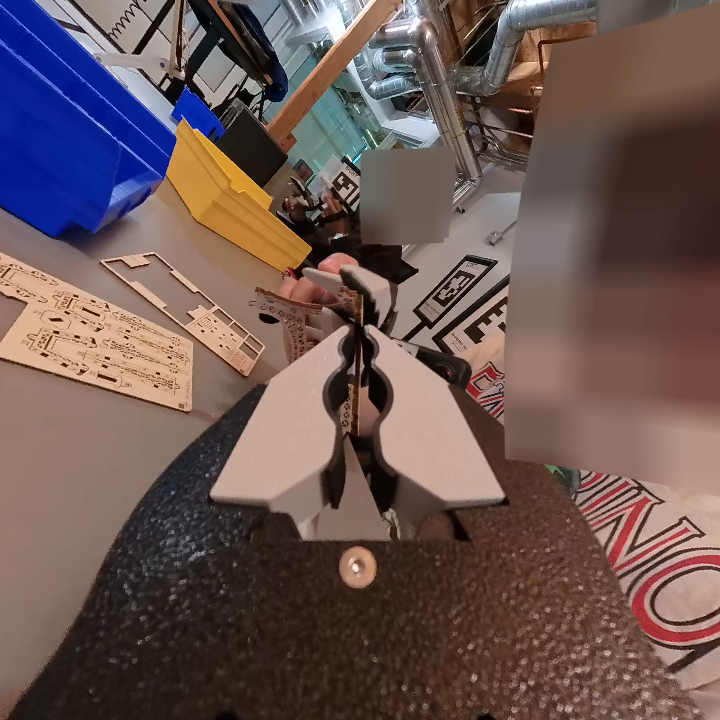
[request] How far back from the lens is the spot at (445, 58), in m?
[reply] 2.866 m.
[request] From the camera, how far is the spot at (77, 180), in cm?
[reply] 22.7 cm.
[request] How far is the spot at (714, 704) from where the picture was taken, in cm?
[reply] 20.3 cm.
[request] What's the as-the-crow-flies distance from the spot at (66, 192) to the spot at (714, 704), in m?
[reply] 0.585 m.
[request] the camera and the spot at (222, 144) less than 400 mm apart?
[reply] Nope.
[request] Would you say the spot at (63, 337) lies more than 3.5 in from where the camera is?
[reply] Yep.
